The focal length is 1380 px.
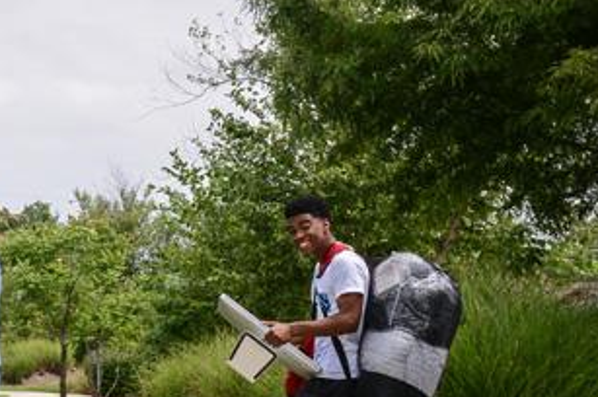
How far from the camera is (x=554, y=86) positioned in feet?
34.3

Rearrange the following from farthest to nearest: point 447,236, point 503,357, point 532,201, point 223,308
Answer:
point 447,236 > point 532,201 > point 503,357 > point 223,308

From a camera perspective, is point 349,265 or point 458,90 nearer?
point 349,265

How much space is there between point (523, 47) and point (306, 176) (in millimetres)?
11507

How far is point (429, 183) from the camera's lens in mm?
12921

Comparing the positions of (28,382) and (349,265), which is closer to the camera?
(349,265)

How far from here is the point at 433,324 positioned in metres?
6.86

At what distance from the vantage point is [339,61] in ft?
36.7

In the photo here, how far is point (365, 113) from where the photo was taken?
11.8 metres

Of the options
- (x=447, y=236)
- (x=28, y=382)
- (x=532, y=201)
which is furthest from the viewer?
(x=28, y=382)

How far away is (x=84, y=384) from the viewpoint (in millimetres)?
41755

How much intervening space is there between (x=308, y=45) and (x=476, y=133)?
1.59 meters

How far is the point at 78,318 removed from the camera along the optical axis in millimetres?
31422

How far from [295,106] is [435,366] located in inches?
240

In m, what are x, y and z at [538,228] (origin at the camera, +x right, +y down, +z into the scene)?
(2.44, 0.32, 14.50)

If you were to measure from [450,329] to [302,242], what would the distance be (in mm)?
848

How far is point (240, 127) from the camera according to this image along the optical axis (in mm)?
23648

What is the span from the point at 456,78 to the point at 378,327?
177 inches

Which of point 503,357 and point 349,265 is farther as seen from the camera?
point 503,357

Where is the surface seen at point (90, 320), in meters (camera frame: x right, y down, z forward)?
(-4.78, 2.79, 31.51)

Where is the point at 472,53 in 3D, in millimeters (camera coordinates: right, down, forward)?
(1306, -1096, 10827)

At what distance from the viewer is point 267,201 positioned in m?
22.5

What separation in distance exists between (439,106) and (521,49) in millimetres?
908
